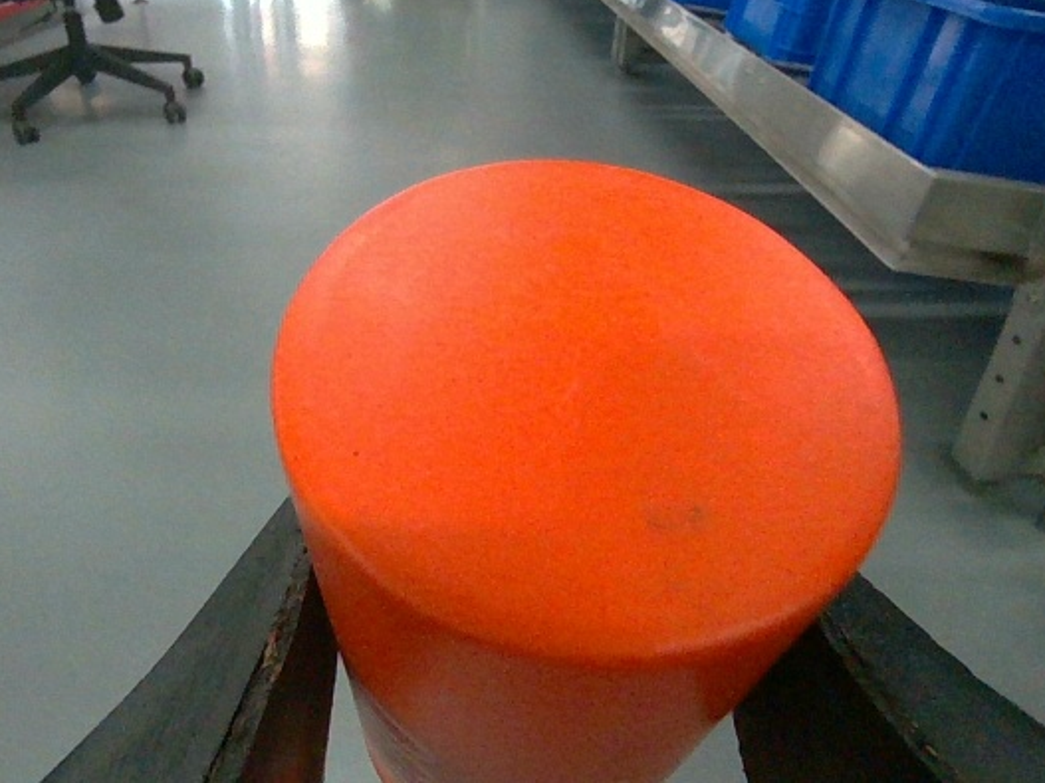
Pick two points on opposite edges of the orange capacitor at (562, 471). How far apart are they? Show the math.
True size ≈ 4.8 cm
Edge pixels: (286, 471), (899, 471)
Apparent size = 899 - 286 = 613 px
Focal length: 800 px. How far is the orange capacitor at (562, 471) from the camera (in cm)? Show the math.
Distance from the camera = focal length × true size / apparent size = 800 × 4.8 / 613 = 6.3 cm
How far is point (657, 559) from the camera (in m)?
0.059
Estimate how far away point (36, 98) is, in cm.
201.2
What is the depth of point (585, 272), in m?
0.065
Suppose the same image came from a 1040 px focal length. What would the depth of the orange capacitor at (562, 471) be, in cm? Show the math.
Distance from the camera = focal length × true size / apparent size = 1040 × 4.8 / 613 = 8.1 cm
